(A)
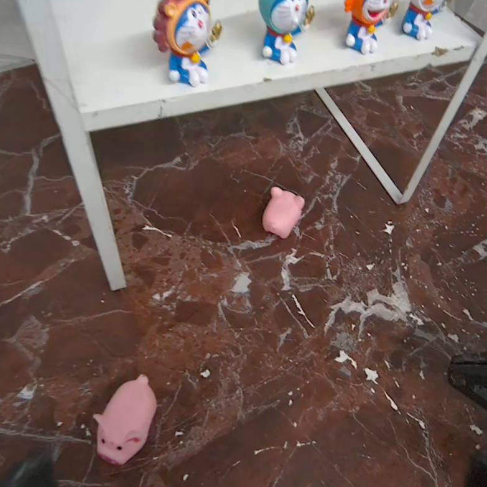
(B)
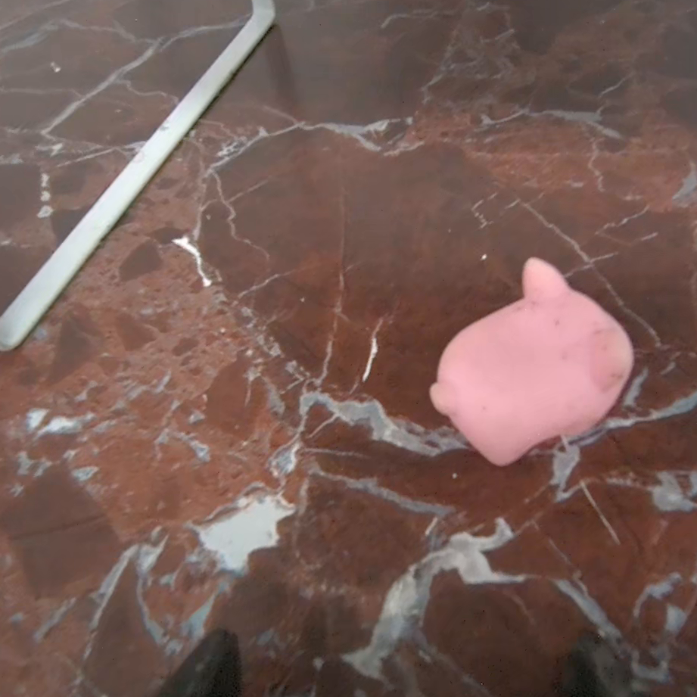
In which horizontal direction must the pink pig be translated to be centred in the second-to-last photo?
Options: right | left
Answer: right
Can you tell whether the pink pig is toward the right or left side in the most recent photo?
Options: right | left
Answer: right
